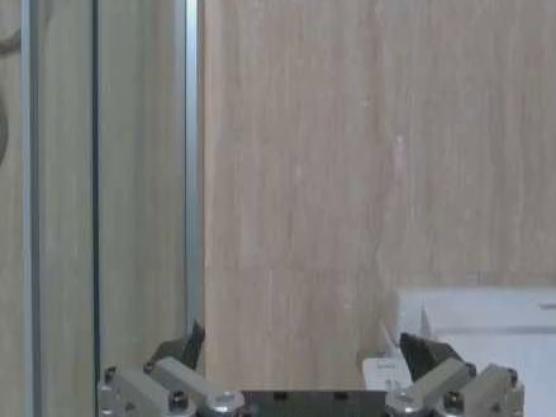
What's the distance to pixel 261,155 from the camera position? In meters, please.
In camera coordinates, pixel 261,155 has a depth of 0.856 meters.
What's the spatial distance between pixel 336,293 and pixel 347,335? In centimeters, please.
Pixel 336,293 and pixel 347,335 are 6.8 centimeters apart.
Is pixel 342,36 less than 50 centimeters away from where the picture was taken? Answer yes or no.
No
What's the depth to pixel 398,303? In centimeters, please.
Pixel 398,303 sits 71.4 centimeters from the camera.
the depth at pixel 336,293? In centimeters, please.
The camera is separated from pixel 336,293 by 84.5 centimeters.
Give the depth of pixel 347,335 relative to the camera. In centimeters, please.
Along the camera's viewing axis, pixel 347,335 is 84.1 centimeters out.
